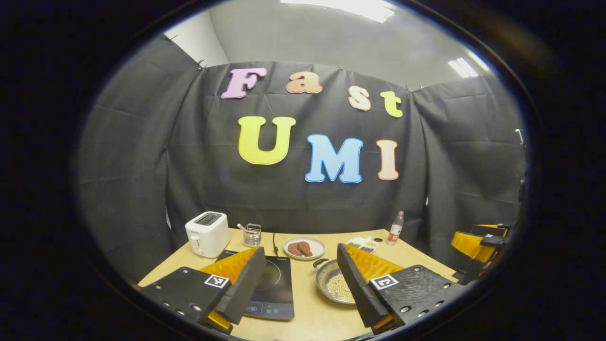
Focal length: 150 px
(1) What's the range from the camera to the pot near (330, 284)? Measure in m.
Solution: The camera is 0.403 m from the pot near (330, 284).
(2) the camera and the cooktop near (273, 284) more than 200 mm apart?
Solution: yes
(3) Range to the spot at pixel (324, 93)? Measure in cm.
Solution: Its depth is about 94.6 cm.
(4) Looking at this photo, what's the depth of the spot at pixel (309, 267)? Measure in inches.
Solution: I'd estimate 21.4 in.
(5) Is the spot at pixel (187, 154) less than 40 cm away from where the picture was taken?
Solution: no
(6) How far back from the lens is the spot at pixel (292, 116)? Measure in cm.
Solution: About 92.6 cm.
